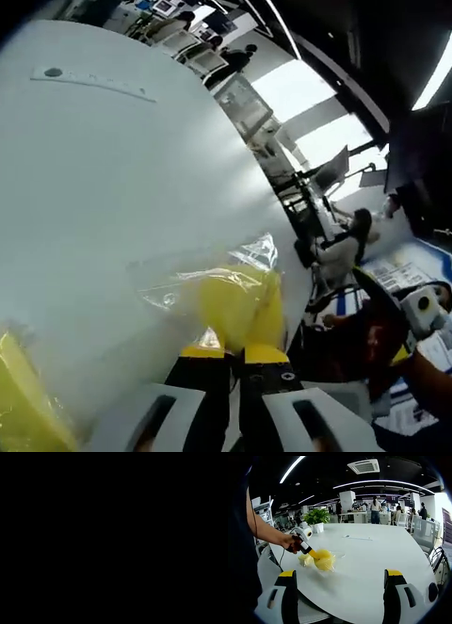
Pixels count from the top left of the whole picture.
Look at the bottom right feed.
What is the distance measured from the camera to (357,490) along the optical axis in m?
4.681

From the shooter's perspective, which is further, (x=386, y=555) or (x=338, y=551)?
(x=338, y=551)

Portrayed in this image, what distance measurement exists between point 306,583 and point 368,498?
261.44 inches

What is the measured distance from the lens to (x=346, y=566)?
34.9 cm

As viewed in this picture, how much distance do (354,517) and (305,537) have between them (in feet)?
10.245

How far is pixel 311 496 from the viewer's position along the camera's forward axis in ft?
14.545

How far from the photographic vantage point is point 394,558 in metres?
0.329

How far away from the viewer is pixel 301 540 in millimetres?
287

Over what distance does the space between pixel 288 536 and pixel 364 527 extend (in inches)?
35.27

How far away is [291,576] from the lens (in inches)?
3.01

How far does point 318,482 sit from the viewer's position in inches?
110.76

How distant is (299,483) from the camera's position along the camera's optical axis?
7.907 ft

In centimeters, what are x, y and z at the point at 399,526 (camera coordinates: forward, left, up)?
(86.6, -92.6, 18.8)

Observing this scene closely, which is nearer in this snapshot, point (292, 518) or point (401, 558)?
point (401, 558)

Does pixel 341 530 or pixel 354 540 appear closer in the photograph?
pixel 354 540

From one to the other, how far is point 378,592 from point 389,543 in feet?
1.361

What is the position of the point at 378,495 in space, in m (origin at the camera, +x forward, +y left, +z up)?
(4.832, -3.197, 3.641)
